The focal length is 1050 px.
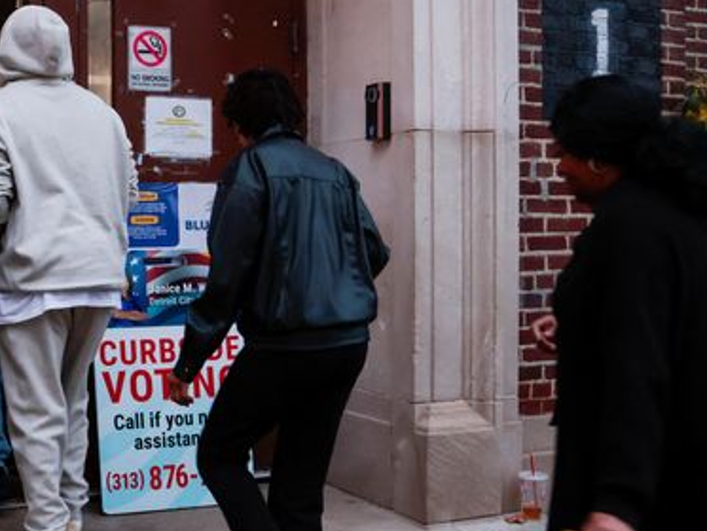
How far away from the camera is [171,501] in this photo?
15.4ft

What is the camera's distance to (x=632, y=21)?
18.2ft

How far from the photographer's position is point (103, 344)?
15.3 ft

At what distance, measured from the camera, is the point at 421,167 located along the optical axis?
15.7ft

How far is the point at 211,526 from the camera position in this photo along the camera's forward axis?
14.7ft

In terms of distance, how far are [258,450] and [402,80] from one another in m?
1.91

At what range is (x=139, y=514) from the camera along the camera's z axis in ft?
15.1

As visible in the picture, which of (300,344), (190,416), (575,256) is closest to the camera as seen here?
(575,256)

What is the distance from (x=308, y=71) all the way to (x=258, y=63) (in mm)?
298

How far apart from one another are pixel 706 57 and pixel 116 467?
3.83m

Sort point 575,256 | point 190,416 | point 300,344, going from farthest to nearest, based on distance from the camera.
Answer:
point 190,416 > point 300,344 > point 575,256

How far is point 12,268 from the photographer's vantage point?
3.57 m

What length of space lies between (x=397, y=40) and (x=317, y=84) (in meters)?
0.65

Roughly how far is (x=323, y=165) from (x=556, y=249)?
209cm

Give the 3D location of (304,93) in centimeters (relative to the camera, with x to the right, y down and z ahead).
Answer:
(-26, -87, 538)

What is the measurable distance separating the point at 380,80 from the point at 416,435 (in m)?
1.63

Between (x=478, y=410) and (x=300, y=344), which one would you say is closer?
(x=300, y=344)

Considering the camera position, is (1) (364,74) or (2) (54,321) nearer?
(2) (54,321)

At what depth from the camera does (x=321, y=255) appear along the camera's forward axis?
336 centimetres

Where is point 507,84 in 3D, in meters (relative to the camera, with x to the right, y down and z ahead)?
(0.69, -0.83, 4.97)

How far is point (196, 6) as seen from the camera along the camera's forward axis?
5.00 meters

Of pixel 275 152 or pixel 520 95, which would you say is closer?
pixel 275 152

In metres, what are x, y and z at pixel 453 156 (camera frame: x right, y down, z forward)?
(0.44, -0.49, 4.87)
